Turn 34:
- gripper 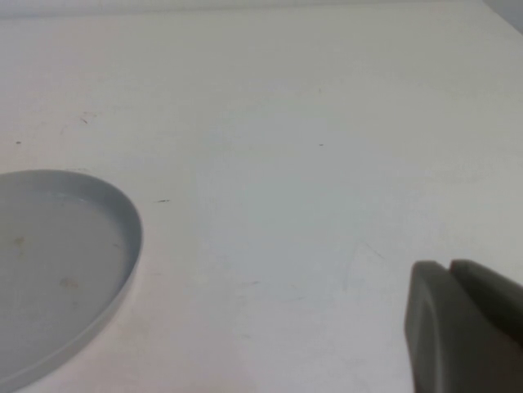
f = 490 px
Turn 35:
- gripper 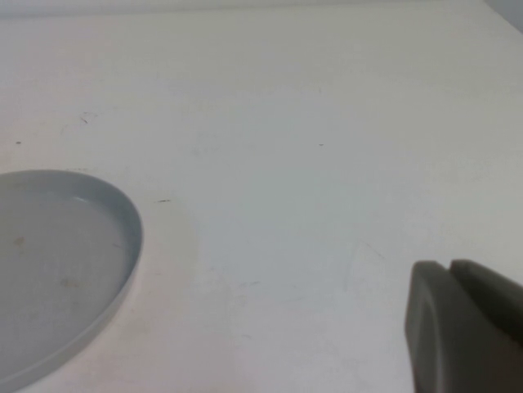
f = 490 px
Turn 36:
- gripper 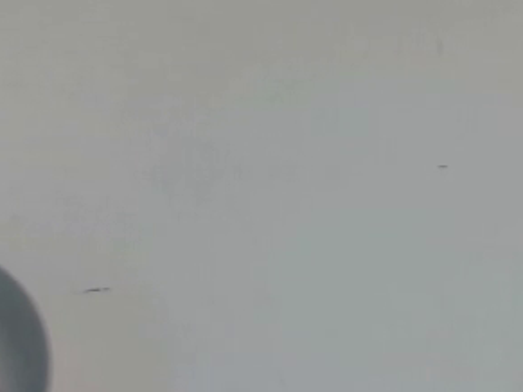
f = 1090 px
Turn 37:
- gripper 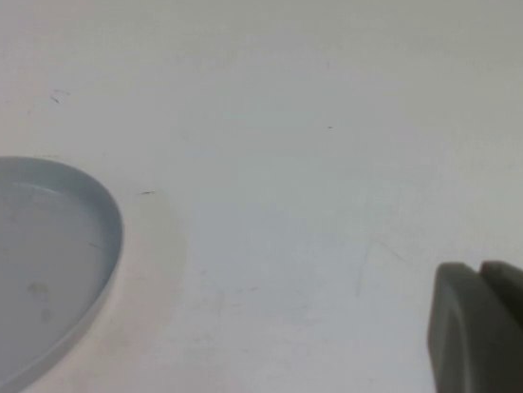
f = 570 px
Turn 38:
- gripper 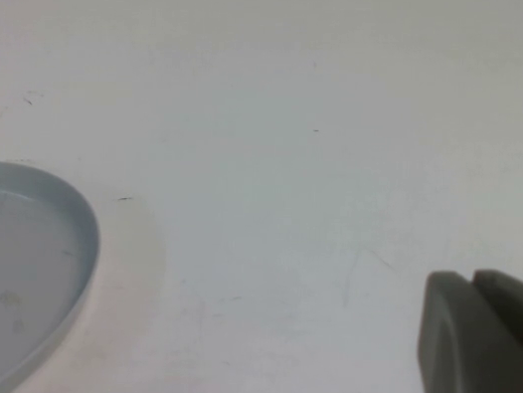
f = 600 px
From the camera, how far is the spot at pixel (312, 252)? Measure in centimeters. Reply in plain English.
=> The depth of the spot at pixel (312, 252) is 33.9 cm.
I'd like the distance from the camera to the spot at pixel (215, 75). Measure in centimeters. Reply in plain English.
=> The photo places the spot at pixel (215, 75) at a depth of 49.9 cm.
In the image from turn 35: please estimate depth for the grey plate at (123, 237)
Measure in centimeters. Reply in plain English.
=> From where the picture was taken, the grey plate at (123, 237) is about 33.6 cm away.
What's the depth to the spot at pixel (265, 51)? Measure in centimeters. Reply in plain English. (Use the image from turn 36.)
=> In camera coordinates, the spot at pixel (265, 51) has a depth of 51.9 cm.
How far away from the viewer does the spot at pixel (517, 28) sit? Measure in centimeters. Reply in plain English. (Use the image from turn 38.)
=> Relative to the camera, the spot at pixel (517, 28) sits at a depth of 56.7 cm.
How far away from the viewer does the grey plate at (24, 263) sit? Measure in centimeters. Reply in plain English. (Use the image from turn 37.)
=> The camera depth at the grey plate at (24, 263) is 32.3 cm.
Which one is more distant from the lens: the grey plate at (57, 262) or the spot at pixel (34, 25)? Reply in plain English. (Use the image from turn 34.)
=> Comparing how far the grey plate at (57, 262) and the spot at pixel (34, 25) are from the camera, the farther is the spot at pixel (34, 25).
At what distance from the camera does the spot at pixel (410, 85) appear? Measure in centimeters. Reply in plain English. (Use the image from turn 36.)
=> Measured from the camera, the spot at pixel (410, 85) is 48.8 cm away.
